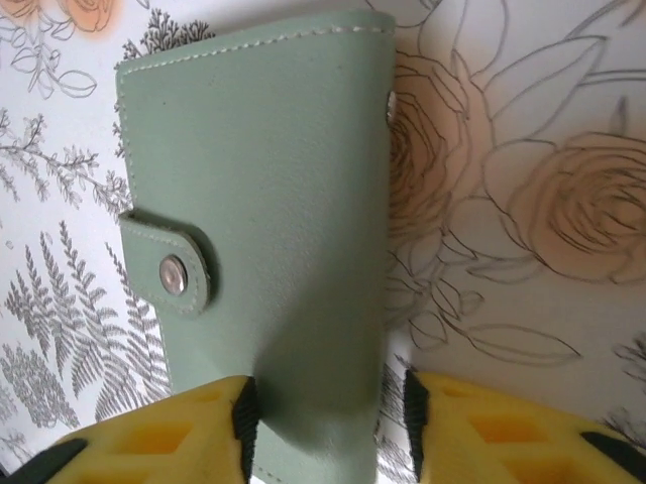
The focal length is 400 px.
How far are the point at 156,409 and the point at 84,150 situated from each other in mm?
105

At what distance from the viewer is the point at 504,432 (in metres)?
0.072

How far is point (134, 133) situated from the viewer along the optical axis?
10.2cm

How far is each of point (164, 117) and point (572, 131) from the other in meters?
0.085

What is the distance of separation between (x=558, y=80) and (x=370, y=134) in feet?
0.108

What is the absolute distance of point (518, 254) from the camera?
76 mm

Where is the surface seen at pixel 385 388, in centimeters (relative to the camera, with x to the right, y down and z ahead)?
(1.5, 3.7, 10.0)

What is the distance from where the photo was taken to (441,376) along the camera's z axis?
0.279 feet

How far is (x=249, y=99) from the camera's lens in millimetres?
77

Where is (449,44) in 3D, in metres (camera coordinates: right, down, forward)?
(0.023, -0.037, 0.073)

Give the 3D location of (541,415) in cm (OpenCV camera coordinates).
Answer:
(3.7, 3.0, 6.8)

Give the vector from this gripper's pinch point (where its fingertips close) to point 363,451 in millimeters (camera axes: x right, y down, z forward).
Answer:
(8, 14, -1)

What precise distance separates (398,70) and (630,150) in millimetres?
43

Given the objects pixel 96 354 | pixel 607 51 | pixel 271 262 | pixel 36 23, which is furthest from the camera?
pixel 96 354

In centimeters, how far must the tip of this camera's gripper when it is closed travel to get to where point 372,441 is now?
1.6

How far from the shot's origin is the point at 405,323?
92 mm

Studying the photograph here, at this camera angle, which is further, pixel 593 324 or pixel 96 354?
pixel 96 354

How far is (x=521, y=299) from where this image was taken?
0.257 ft

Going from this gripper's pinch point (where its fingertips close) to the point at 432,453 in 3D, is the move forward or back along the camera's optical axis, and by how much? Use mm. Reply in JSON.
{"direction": "back", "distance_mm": 21}

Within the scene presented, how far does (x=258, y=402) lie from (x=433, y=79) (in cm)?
8.2

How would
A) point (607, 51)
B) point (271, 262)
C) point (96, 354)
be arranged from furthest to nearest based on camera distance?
point (96, 354), point (271, 262), point (607, 51)

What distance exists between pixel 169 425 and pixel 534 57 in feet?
0.299

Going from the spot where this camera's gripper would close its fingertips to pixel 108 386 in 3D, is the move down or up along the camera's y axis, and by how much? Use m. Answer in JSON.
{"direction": "down", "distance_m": 0.028}

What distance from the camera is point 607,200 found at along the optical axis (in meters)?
0.067

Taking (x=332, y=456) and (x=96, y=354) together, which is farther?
(x=96, y=354)

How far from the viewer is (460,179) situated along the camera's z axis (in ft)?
0.257

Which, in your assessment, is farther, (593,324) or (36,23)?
(36,23)
